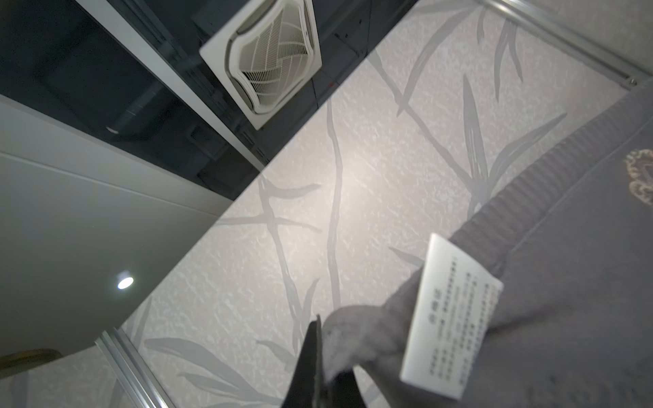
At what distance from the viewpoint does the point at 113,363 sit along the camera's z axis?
490mm

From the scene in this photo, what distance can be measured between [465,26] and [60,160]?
186.1 centimetres

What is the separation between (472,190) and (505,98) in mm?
244

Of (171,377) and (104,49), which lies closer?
(171,377)

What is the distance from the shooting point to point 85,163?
1.282 meters

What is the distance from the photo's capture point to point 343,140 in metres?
0.582

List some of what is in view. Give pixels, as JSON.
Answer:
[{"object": "white label", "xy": [452, 310]}]

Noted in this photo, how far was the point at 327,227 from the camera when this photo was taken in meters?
0.546

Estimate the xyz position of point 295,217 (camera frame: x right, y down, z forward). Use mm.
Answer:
(-73, 34, 555)

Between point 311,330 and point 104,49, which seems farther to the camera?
point 104,49

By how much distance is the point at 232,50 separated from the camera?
5.076ft

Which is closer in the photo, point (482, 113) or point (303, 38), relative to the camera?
point (482, 113)

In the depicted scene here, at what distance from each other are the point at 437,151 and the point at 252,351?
24.01 inches

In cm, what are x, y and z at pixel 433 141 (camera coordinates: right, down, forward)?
(26.6, -14.2, 56.6)

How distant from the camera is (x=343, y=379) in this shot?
64 millimetres

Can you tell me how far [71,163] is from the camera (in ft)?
4.032

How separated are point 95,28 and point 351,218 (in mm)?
2204

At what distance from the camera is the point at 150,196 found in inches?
69.07
